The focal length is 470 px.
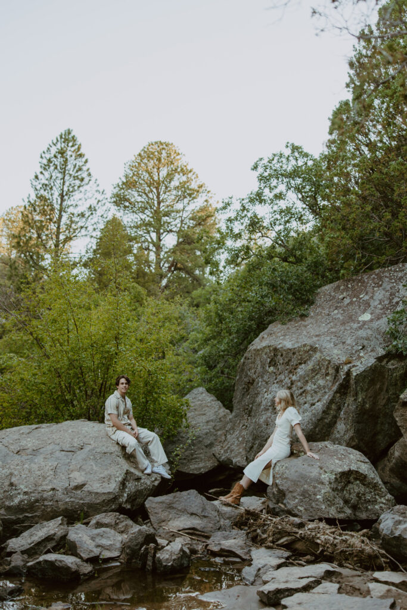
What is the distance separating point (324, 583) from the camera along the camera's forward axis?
467 cm

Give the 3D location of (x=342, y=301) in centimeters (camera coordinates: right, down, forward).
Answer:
(310, -7, 1040)

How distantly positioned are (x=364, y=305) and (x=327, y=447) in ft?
11.9

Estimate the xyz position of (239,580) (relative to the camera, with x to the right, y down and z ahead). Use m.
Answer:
(0.40, 3.11, 5.28)

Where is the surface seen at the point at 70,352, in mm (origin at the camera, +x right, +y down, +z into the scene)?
(-2789, 1002, 9766)

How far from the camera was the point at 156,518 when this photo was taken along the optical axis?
285 inches

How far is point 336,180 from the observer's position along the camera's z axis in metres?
12.8

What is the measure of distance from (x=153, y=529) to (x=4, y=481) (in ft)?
8.03

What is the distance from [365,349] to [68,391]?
6.26 metres

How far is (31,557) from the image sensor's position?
19.7 ft

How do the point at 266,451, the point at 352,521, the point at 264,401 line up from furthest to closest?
the point at 264,401 > the point at 266,451 > the point at 352,521

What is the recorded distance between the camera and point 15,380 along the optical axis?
10023 mm

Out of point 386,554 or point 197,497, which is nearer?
point 386,554

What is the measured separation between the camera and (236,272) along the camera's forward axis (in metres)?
14.7

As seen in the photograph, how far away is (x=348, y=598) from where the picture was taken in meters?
4.15

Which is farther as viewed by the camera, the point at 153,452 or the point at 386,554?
the point at 153,452

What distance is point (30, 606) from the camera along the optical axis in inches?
181

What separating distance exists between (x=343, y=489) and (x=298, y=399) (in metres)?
2.56

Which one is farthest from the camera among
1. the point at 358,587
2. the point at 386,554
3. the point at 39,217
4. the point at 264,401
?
the point at 39,217

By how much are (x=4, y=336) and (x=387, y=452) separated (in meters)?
11.6

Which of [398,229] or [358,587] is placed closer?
[358,587]

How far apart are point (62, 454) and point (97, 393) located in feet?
9.51

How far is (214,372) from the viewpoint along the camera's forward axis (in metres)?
14.6
